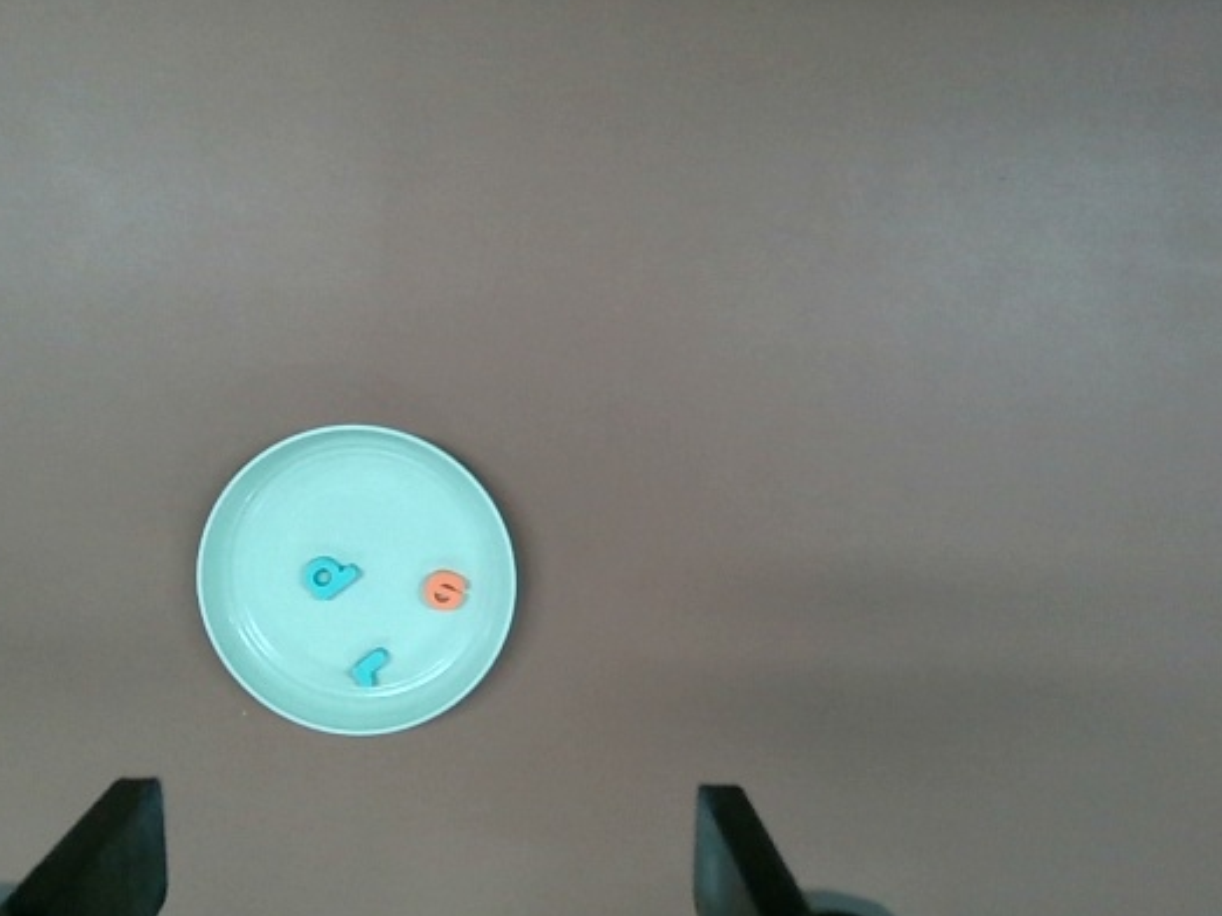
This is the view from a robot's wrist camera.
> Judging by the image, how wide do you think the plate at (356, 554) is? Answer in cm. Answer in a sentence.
The real-world width of the plate at (356, 554) is close to 19.8 centimetres.
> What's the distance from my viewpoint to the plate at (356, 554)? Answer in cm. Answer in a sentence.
Seen from the camera, the plate at (356, 554) lies at a depth of 58.0 centimetres.
